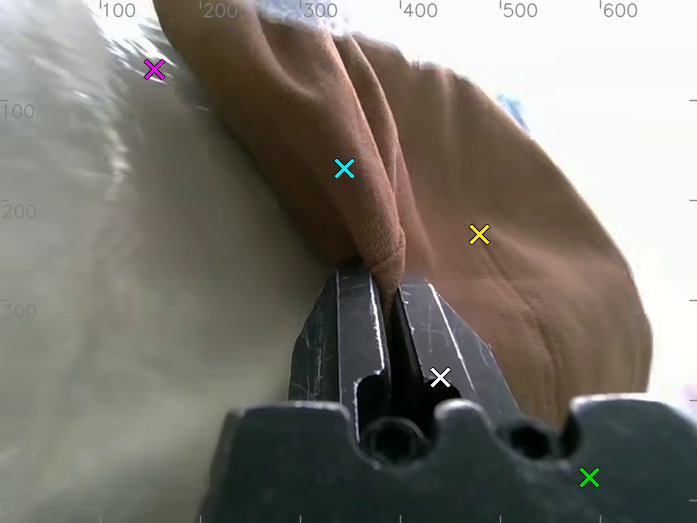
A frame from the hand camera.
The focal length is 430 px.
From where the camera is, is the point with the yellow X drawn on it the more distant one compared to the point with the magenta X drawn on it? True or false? true
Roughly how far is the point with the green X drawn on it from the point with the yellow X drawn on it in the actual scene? 4.3 inches
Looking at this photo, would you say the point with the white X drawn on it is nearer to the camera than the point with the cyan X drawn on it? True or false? true
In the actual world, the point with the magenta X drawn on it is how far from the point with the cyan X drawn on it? 2.7 inches
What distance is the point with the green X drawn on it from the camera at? 1.9 inches
